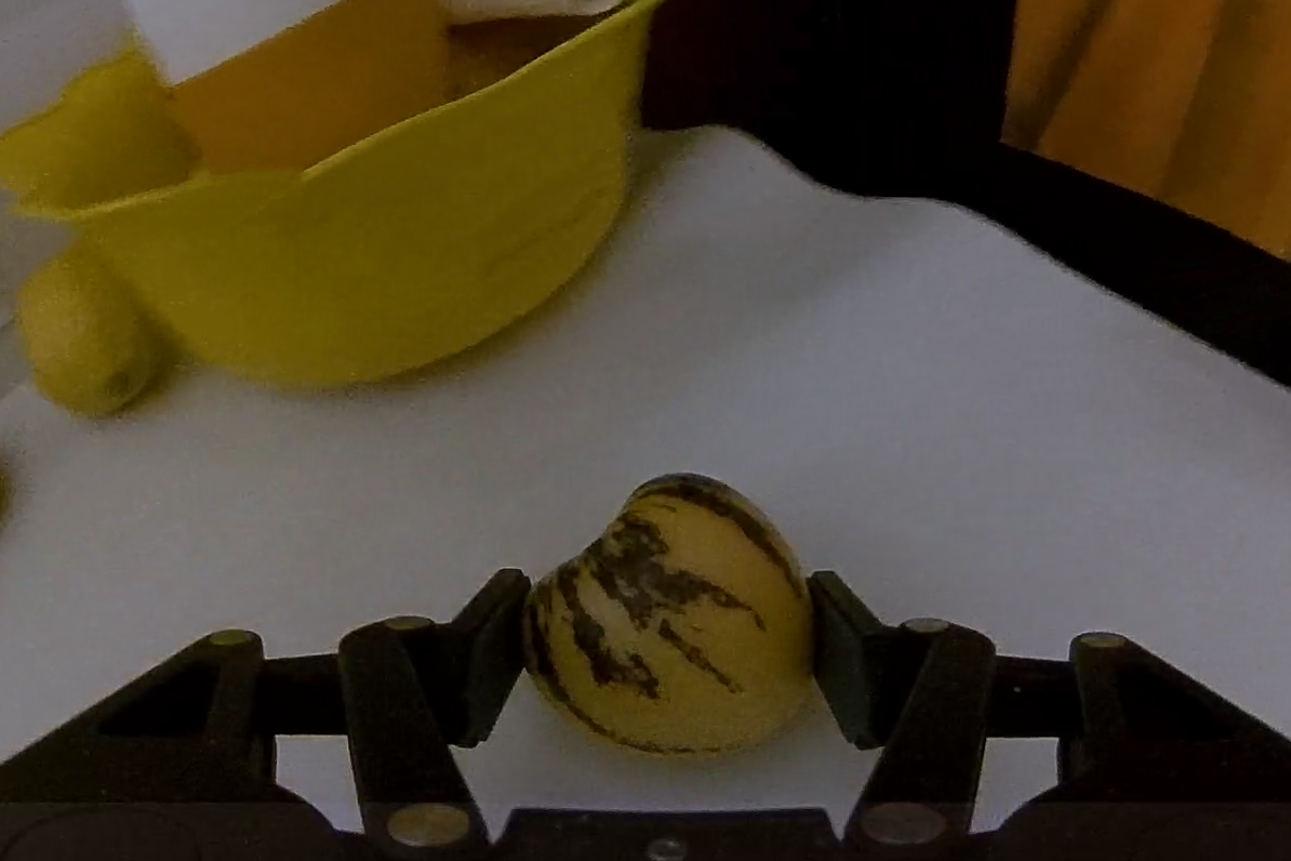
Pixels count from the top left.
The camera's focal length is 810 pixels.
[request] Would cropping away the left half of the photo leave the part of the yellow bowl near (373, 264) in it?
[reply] no
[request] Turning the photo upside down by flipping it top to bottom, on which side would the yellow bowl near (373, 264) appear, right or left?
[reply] left
